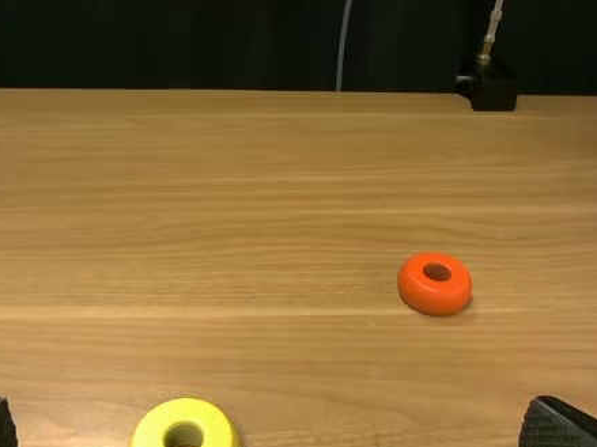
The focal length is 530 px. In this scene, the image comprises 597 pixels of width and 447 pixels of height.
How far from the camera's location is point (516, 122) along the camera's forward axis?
0.57 metres

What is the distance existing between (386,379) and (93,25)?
557 mm

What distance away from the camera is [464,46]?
680mm

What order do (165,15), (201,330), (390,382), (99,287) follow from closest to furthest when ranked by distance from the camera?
(390,382)
(201,330)
(99,287)
(165,15)

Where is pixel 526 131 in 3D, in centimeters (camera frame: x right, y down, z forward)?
(22.6, -9.2, 54.9)

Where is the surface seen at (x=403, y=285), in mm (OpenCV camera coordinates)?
(63, 38, 326)

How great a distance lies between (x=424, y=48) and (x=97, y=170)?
1.435 feet

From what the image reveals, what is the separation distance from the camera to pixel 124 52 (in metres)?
0.65

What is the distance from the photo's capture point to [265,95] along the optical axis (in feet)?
1.93

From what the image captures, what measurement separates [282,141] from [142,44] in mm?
270

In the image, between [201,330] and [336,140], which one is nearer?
[201,330]

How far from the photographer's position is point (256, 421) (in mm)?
253

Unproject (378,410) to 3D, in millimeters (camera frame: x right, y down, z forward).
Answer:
(40, 93, 264)

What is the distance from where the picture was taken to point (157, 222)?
0.38 meters

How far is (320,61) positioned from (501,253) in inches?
15.22

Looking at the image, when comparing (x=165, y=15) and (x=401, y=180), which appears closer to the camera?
(x=401, y=180)

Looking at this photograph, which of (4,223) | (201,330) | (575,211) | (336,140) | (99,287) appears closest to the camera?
(201,330)

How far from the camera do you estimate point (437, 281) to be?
13.03 inches

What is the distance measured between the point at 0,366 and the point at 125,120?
0.31m

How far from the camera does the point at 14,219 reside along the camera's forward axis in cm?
37.4

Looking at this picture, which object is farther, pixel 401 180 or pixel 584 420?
pixel 401 180

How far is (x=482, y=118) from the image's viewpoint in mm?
569

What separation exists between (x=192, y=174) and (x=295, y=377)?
221 millimetres
